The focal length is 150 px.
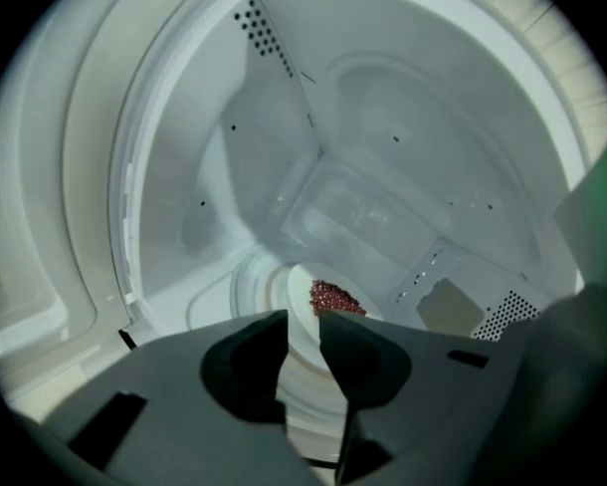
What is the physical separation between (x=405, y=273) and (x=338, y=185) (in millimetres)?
225

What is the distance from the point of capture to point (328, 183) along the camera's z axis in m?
0.253

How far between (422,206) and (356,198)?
0.109 m

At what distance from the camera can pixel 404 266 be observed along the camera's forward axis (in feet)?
0.893

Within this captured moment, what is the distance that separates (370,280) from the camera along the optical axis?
11.69 inches

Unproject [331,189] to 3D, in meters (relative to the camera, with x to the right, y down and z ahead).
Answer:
(0.051, -0.095, 0.256)

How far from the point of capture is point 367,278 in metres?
0.297

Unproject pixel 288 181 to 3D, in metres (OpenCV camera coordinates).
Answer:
(-0.023, -0.091, 0.212)

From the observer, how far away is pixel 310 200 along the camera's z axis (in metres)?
0.270

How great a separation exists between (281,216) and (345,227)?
0.399 feet

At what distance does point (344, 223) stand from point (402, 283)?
177 millimetres

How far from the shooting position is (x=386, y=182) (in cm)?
20.1

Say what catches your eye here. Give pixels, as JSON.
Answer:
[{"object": "turntable", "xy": [250, 283]}, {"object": "food", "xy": [333, 298]}]

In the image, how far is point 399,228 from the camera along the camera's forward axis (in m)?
0.251

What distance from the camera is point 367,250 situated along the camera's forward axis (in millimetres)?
280
